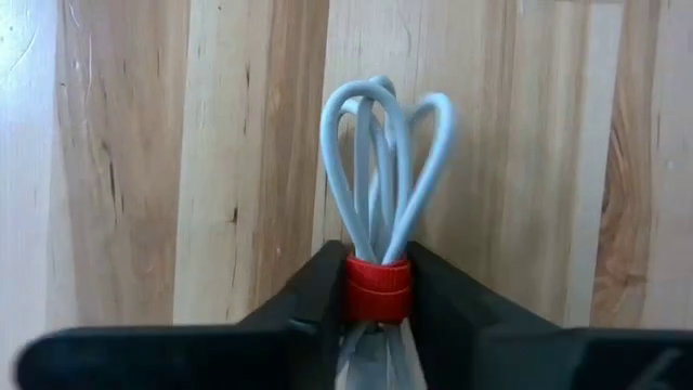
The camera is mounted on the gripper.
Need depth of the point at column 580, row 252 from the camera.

10.3 centimetres

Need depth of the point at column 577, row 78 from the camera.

10.0 centimetres

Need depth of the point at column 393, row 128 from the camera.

8.3 centimetres

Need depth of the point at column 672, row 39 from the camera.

9.8 centimetres

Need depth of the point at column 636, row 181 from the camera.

10.1 centimetres

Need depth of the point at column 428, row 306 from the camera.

8.1 centimetres

